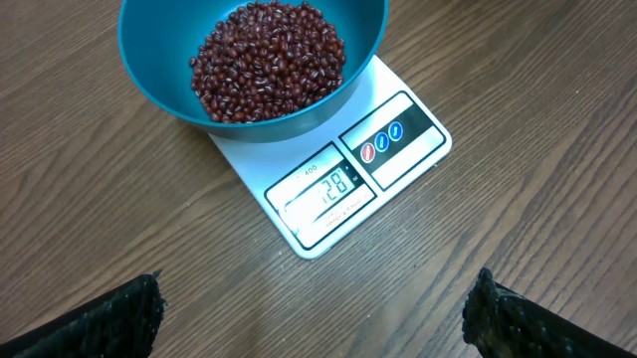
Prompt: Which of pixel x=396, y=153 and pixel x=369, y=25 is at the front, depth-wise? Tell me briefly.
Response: Comparing pixel x=396, y=153 with pixel x=369, y=25, the nearer to the camera is pixel x=369, y=25.

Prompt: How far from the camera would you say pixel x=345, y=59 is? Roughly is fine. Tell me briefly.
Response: Looking through the camera, pixel x=345, y=59 is about 0.25 meters away.

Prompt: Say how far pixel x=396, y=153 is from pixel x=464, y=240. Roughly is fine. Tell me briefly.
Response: The straight-line distance between pixel x=396, y=153 and pixel x=464, y=240 is 0.08 meters.

